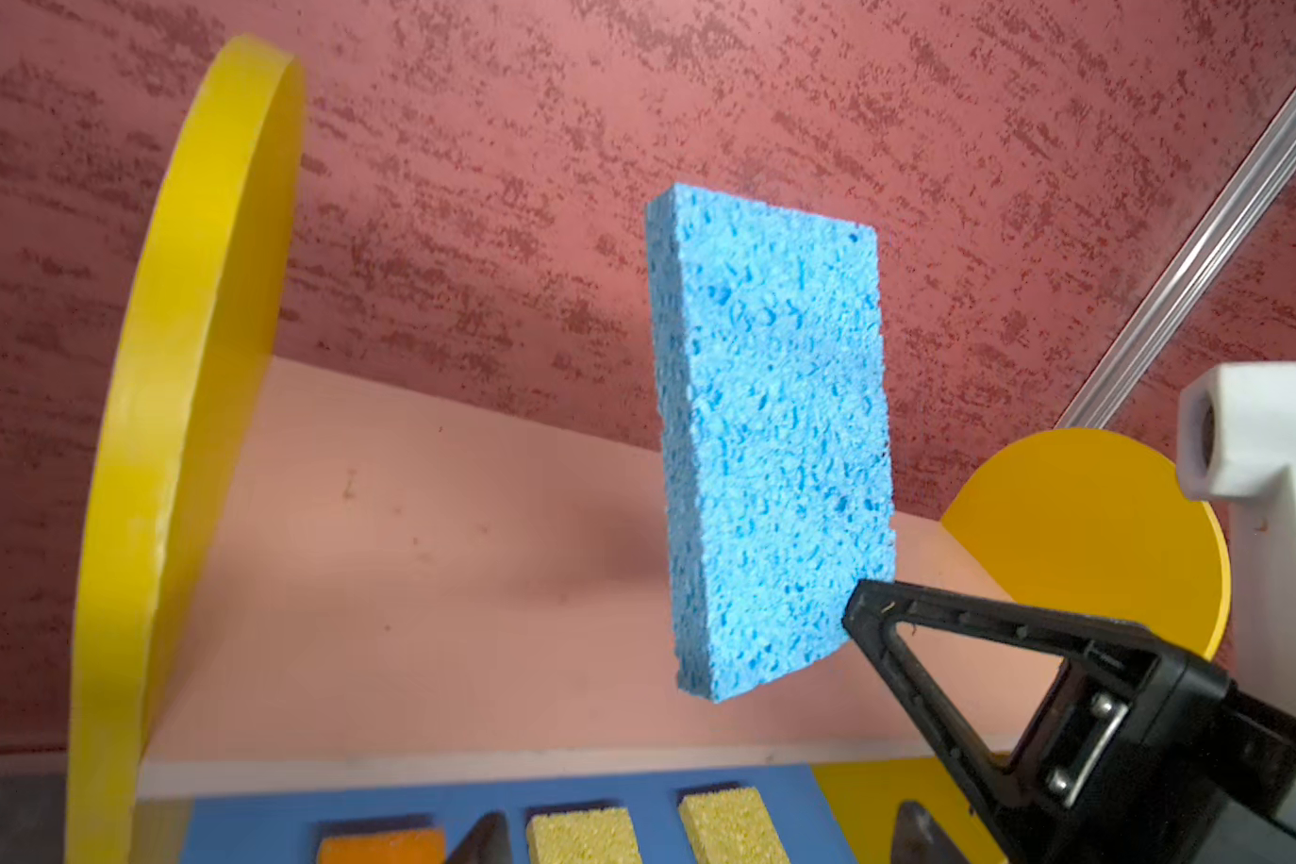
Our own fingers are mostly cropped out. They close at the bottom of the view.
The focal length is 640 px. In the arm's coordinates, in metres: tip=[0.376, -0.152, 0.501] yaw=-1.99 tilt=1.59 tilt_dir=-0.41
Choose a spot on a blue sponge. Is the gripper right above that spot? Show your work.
Blue sponge: at (768, 341)
Going straight down, the gripper lands: below the picture
Error right in the picture ~ 0.000 m
Error up in the picture ~ 0.106 m
Picture right, in the arm's axes = (cos(yaw), sin(yaw)) = (cos(-1.99), sin(-1.99)) = (-0.407, -0.913)
Picture up, in the arm's axes = (-sin(yaw), cos(yaw)) = (0.913, -0.407)
Move = error right * picture right + error up * picture up = 0.000 * (-0.407, -0.913) + 0.106 * (0.913, -0.407) = (0.097, -0.043) m
New position = tip + move = (0.376, -0.152) + (0.097, -0.043) = (0.473, -0.195) m
Length of the move = sqrt(0.097**2 + (-0.043)**2) = 0.106 m
Lined up (within 0.02 m)? 0.106 >= 0.02, so no
